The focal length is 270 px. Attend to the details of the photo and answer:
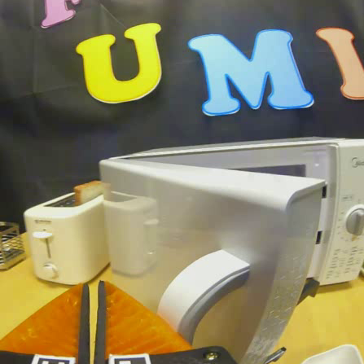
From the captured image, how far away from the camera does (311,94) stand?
27.90 inches

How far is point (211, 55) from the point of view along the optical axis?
2.434 ft

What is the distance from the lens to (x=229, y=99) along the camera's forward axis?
75.0 centimetres

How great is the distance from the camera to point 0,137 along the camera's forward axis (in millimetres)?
823

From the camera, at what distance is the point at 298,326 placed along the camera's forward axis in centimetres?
27.5

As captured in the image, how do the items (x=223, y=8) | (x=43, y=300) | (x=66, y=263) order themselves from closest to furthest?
1. (x=43, y=300)
2. (x=66, y=263)
3. (x=223, y=8)

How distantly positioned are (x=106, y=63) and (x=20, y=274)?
0.770 meters

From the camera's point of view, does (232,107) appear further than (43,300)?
Yes

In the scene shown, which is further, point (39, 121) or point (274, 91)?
point (39, 121)

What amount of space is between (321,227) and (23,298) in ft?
1.512

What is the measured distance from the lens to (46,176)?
83.8 centimetres

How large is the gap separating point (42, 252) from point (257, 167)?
371mm

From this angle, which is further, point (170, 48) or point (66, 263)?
point (170, 48)

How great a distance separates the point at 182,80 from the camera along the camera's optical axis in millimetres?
764

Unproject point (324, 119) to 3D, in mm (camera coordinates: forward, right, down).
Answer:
(711, 450, -205)

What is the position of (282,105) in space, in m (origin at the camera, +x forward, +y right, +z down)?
(0.727, 0.311, -0.248)

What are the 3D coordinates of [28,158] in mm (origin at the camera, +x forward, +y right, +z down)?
(837, -544, -100)

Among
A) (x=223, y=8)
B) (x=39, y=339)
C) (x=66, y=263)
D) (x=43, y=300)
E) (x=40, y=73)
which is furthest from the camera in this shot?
(x=40, y=73)

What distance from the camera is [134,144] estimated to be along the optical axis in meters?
0.803

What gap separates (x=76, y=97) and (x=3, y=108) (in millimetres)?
316

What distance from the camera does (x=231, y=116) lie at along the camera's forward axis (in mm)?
755

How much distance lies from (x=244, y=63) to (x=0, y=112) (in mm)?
894

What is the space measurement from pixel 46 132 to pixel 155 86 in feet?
1.380
